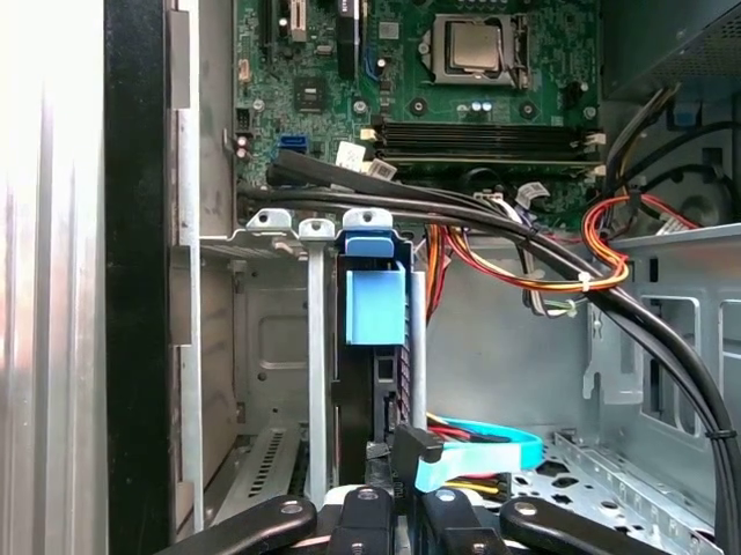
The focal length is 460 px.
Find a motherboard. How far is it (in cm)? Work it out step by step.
Location: (448, 87)
Opposite edges: (235, 106), (598, 106)
Span in the image = 598 - 235 = 363 px
Real span ≈ 24.3 cm
Distance = focal length * real span / span in the image = 460 * 24.3 / 363 = 30.8 cm
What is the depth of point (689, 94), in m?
0.310
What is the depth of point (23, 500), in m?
0.303
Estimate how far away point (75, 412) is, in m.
0.305
